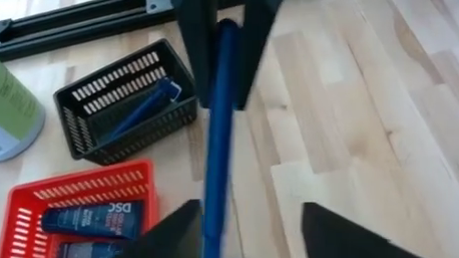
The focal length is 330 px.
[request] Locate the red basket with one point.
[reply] x=80, y=237
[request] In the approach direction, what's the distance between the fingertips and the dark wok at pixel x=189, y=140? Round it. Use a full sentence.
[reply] I don't see any dark wok in this image.
